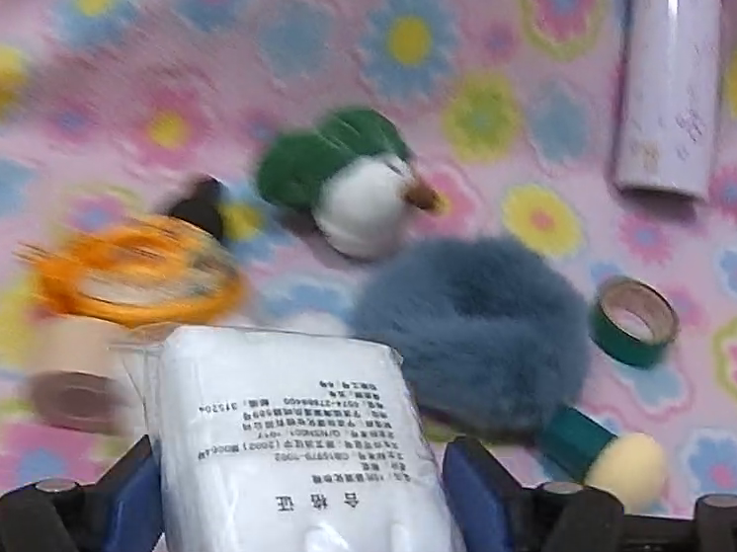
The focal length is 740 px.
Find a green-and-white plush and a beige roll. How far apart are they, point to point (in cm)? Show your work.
Green-and-white plush: pixel (359, 189), depth ≈ 34.5 cm
Beige roll: pixel (73, 392), depth ≈ 26.4 cm
Difference across the image ≈ 14.0 cm
Depth difference = 34.5 − 26.4 = 8.1 cm
Distance = √(difference across the image² + depth difference²) = √(14.0² + 8.1²) = 16.2 cm
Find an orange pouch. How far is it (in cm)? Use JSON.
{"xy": [136, 282], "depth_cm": 27.9}
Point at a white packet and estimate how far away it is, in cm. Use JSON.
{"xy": [300, 477], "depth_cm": 12.0}
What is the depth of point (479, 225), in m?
0.413
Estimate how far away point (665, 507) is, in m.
0.282
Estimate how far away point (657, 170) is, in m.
0.412
